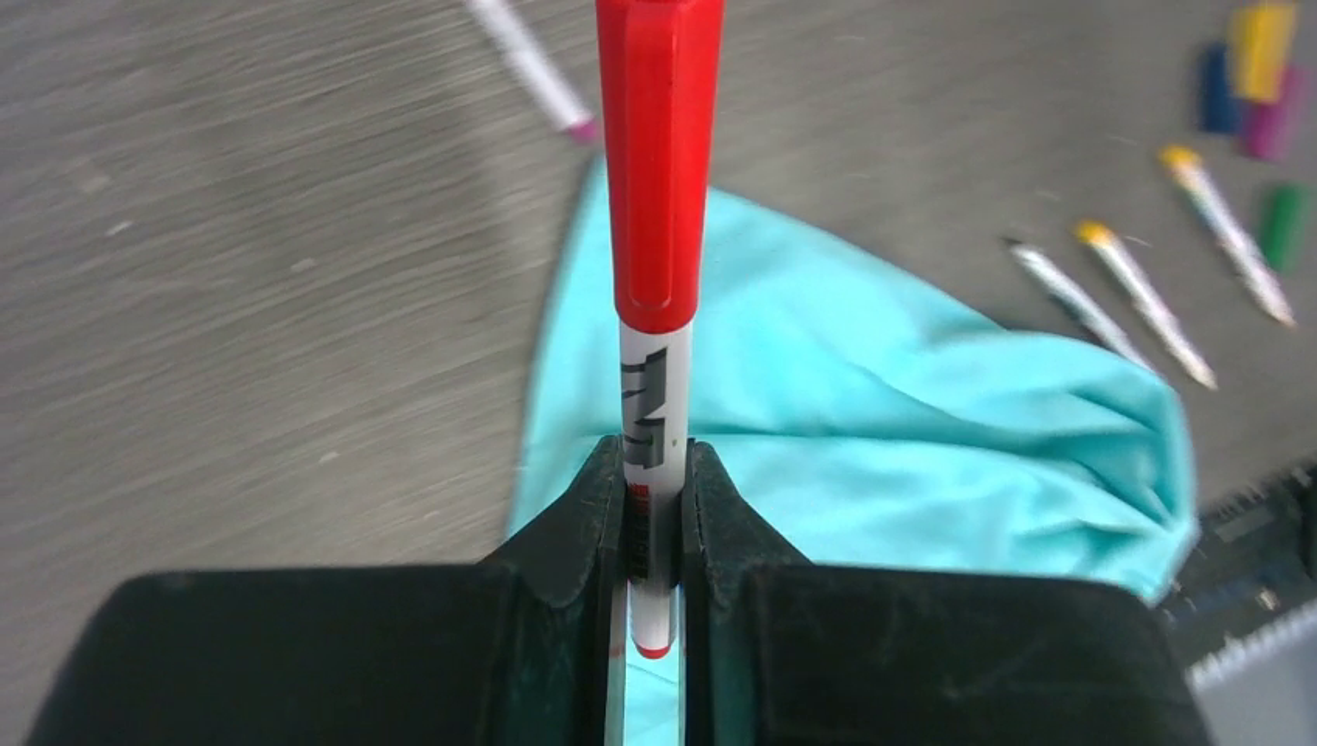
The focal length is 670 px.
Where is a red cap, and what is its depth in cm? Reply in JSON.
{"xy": [660, 34], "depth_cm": 6.1}
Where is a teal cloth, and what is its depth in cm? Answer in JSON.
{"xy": [940, 442], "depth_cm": 30.8}
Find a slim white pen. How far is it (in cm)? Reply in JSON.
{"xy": [1063, 288], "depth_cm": 31.2}
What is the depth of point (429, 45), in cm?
22.8
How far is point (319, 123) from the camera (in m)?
0.226
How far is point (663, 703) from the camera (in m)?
0.284
